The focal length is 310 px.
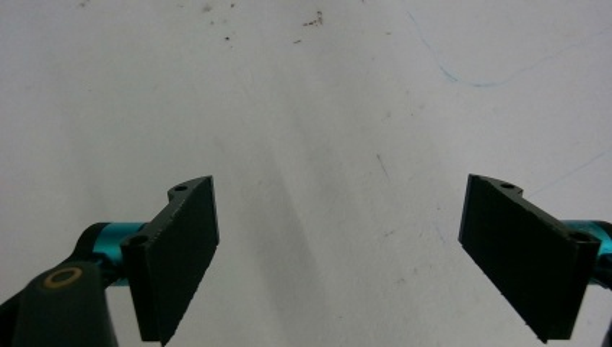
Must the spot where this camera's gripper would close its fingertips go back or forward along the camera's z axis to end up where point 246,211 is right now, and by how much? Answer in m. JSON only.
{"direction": "forward", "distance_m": 0.063}

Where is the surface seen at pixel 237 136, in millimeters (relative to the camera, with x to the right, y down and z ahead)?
(-39, -21, 180)

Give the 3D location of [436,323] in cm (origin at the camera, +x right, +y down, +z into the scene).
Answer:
(7.6, 8.5, 17.8)

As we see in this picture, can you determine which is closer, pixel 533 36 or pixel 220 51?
pixel 220 51

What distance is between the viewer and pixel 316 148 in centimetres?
18.4

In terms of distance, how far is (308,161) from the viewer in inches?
7.17

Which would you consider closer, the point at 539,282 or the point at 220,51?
the point at 539,282

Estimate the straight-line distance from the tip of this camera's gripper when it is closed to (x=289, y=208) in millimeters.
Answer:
69

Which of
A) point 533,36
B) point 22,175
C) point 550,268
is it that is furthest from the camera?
point 533,36

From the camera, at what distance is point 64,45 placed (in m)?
0.176

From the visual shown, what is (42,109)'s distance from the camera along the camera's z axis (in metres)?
0.170

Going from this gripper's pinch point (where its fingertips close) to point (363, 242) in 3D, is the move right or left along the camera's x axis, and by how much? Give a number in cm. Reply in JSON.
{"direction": "right", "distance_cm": 2.4}

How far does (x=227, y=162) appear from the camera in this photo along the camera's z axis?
0.177m

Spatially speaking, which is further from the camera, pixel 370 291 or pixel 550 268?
pixel 370 291

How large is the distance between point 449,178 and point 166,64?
0.181 m

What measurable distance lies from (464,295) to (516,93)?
0.132 metres

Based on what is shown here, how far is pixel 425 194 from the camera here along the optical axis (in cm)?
18.7

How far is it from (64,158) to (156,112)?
54 millimetres

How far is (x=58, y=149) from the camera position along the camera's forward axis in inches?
6.65

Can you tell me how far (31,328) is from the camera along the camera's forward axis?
0.047m

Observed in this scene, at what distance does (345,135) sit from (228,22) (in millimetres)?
97

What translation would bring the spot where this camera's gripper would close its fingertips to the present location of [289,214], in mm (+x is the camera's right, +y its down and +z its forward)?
(-18, 15, 65)

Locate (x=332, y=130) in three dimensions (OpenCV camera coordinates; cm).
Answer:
(1.7, -2.6, 18.6)

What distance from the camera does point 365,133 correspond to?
7.38 inches

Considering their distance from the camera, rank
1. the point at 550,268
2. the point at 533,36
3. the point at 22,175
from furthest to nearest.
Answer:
the point at 533,36
the point at 22,175
the point at 550,268

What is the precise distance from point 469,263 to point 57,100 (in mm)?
253
